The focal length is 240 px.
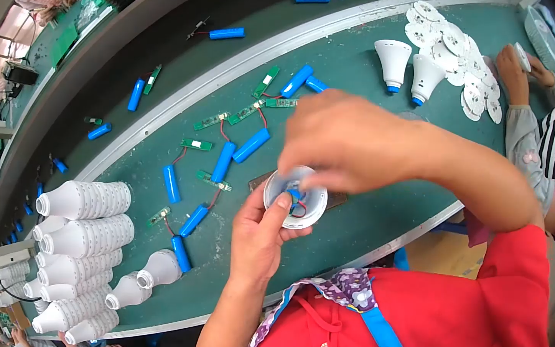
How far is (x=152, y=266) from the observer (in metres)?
0.328

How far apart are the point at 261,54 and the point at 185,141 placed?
202mm

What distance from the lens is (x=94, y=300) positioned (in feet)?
1.094

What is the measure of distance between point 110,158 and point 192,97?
0.221 metres

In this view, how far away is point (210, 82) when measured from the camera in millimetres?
384

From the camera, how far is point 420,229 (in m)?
0.346

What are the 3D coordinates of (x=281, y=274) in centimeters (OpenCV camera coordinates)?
(1.0, 16.9, 37.1)

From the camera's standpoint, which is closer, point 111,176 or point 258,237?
point 258,237

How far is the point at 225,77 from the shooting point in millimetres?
382

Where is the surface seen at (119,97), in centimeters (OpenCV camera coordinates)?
(-34.0, -18.1, 41.9)

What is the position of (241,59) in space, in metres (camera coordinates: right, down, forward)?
(-0.057, -0.203, 0.381)

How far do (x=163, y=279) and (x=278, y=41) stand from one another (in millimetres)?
461

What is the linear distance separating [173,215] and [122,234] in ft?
0.370

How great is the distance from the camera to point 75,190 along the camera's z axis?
0.258 meters

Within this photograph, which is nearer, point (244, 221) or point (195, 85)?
point (244, 221)

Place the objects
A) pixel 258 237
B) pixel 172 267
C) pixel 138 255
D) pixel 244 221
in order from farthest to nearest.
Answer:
pixel 138 255, pixel 172 267, pixel 244 221, pixel 258 237

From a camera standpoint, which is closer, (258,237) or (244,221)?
(258,237)

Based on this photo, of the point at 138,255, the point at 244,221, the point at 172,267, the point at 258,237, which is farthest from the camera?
the point at 138,255

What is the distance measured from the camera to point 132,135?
0.399 m

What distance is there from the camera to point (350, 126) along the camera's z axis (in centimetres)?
15.5

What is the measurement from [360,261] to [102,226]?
445 millimetres

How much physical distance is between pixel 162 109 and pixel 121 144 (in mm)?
119

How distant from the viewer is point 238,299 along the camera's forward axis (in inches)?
9.15
